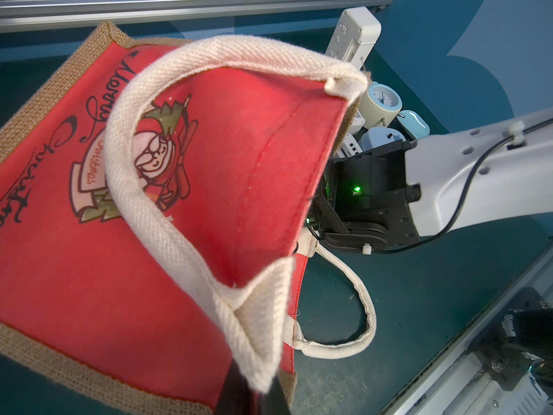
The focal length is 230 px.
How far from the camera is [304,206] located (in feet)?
0.278

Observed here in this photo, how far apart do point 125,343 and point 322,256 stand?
28.6 centimetres

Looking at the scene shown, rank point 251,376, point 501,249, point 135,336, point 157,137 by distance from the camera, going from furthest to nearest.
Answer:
point 501,249, point 157,137, point 135,336, point 251,376

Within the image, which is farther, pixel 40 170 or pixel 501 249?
pixel 501 249

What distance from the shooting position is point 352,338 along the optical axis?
0.329 metres

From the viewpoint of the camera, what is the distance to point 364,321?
0.345 m

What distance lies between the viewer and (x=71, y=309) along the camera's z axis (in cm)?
10.7

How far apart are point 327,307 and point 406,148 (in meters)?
0.219

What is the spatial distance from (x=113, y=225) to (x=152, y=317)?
55 millimetres

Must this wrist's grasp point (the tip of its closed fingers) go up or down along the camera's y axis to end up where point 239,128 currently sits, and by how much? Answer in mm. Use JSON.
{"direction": "up", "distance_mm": 87}

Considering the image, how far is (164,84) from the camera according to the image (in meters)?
0.121

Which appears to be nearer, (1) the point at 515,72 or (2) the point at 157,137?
(2) the point at 157,137

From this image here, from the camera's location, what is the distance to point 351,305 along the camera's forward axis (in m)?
0.348

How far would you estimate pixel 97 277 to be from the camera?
112 millimetres

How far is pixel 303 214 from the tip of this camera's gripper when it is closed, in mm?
56

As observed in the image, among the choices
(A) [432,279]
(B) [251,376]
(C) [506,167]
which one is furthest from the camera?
(A) [432,279]

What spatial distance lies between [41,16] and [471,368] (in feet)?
2.633

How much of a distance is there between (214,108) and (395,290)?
38.4cm

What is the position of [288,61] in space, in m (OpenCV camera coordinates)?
(0.004, -0.062, 0.109)

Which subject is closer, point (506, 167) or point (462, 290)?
point (506, 167)

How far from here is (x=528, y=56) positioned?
51.0 centimetres

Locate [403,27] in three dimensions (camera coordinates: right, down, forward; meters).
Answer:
(0.317, -0.425, 0.647)

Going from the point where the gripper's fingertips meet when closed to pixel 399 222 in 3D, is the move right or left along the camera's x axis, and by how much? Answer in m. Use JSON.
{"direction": "right", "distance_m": 0.110}

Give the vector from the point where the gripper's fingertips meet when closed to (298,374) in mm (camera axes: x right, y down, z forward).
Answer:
(36, 142, 196)

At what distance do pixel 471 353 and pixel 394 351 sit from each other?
0.126 meters

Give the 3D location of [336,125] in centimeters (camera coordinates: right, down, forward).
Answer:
(2.3, -3.0, 9.6)

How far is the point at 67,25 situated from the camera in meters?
0.342
